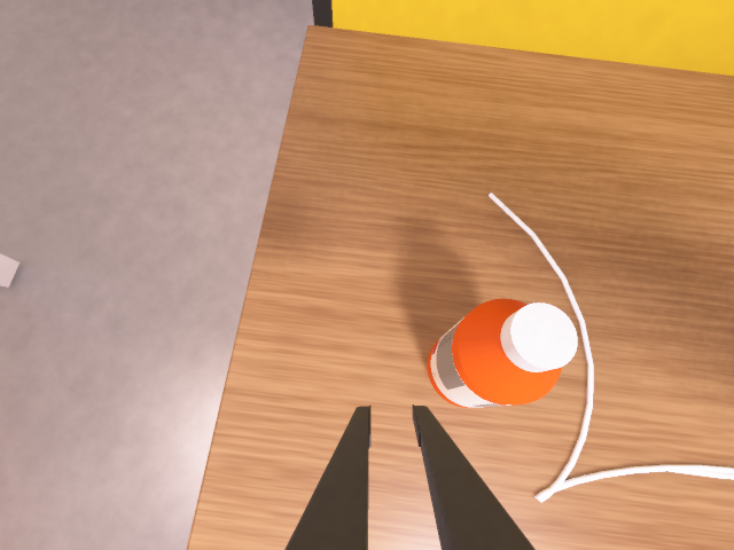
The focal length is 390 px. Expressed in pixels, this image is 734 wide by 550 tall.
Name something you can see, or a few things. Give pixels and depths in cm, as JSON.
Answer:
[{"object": "bottle", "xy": [502, 354], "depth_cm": 19.0}]

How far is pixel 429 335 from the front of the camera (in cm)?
30.8

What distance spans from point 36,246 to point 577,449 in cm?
154.3

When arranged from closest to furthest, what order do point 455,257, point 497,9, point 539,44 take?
point 455,257, point 497,9, point 539,44

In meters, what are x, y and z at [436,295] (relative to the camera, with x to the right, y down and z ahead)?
(0.056, 0.016, 0.319)

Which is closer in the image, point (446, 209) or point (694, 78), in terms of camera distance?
point (446, 209)

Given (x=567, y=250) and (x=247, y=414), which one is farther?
(x=567, y=250)

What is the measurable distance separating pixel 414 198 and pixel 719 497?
31.3cm

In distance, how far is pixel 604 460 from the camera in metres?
0.282

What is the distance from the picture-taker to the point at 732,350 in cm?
31.3

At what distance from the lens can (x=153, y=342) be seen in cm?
115.4

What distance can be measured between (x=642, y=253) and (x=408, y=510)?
0.283 m

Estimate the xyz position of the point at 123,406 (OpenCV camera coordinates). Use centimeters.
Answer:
(-67.6, 36.4, 109.2)

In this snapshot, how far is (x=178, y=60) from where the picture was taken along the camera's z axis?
1.514 m

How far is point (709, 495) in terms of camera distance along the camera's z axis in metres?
0.277

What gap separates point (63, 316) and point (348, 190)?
1222 mm

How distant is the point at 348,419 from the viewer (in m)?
0.285

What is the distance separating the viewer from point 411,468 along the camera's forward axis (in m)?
0.276
